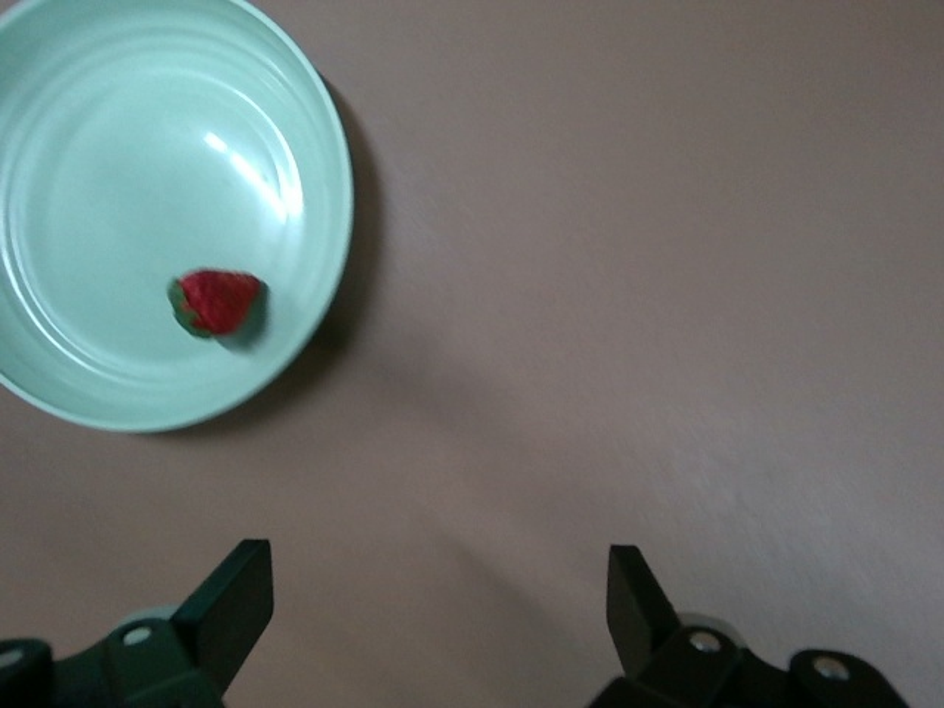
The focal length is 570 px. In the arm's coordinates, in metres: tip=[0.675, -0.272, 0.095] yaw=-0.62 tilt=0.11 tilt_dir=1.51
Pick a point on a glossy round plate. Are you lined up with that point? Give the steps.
Glossy round plate: pixel (89, 387)
Spot straight below the gripper: (467, 497)
Error right in the image ≈ -0.173 m
Error up in the image ≈ 0.055 m
Image right, in the arm's axes = (cos(yaw), sin(yaw)) = (cos(-0.62), sin(-0.62)) = (0.814, -0.581)
Image up, in the arm's axes = (-sin(yaw), cos(yaw)) = (0.581, 0.814)
Move = error right * image right + error up * image up = -0.173 * (0.814, -0.581) + 0.055 * (0.581, 0.814) = (-0.109, 0.145) m
Goal = tip + move = (0.675, -0.272) + (-0.109, 0.145) = (0.566, -0.127) m
Length of the move = sqrt((-0.109)^2 + 0.145^2) = 0.181 m
Lined up (within 0.02 m)? 0.181 >= 0.02, so no
